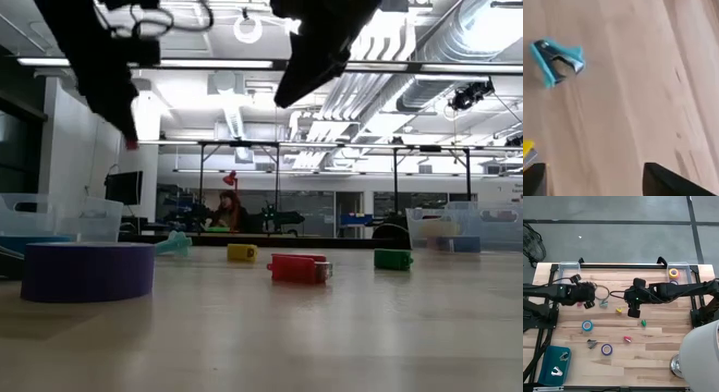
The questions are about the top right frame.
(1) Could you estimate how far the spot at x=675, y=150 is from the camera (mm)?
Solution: Roughly 348 mm.
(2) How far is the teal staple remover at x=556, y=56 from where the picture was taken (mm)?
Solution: Somewhere near 319 mm.
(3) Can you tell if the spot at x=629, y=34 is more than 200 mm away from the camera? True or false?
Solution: true
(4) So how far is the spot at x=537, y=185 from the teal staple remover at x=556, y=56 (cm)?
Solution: Roughly 25 cm.
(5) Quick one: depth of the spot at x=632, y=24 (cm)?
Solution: The spot at x=632, y=24 sits about 39 cm away.
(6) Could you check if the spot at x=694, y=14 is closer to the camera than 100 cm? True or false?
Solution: true
